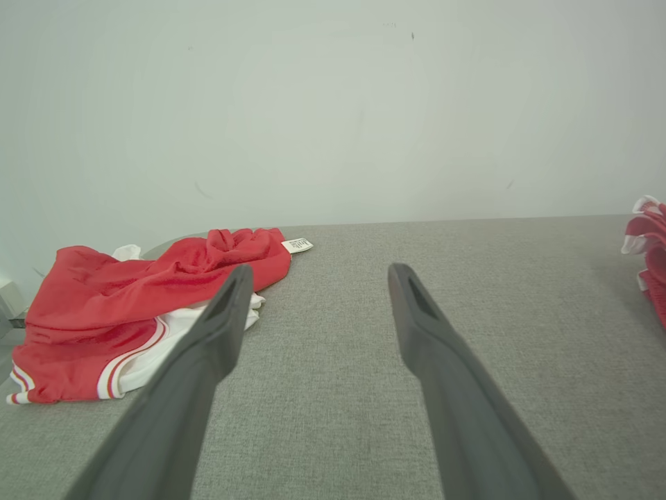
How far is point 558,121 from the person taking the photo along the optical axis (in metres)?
0.582

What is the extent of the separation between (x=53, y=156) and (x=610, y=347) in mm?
905

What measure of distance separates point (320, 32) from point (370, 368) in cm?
52.7

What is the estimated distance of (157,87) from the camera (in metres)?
0.587

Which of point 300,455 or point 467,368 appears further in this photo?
point 300,455

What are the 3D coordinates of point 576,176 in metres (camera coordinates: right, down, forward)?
(0.436, -0.131, 0.618)

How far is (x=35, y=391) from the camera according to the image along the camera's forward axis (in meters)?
0.242

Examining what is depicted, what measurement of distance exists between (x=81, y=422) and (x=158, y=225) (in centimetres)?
53.7

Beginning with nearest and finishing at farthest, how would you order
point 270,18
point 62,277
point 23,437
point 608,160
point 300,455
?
point 300,455 → point 23,437 → point 62,277 → point 270,18 → point 608,160

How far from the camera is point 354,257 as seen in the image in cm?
38.9

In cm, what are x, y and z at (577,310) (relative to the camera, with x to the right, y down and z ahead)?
(20.5, 5.0, 28.5)

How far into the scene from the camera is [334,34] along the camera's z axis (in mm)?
545

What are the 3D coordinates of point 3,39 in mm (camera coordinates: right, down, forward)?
(-594, -382, 563)

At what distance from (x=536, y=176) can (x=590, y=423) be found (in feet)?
1.719

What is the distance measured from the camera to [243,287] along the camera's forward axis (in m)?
0.097

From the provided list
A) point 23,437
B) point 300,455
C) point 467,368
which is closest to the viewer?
point 467,368

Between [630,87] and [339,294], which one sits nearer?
[339,294]

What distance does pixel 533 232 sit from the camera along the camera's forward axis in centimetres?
42.6

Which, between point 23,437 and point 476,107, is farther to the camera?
point 476,107

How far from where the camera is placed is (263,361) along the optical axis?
26.1 centimetres

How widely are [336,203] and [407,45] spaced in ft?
0.921

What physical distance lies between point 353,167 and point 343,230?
0.662ft

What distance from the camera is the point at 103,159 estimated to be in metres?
0.646
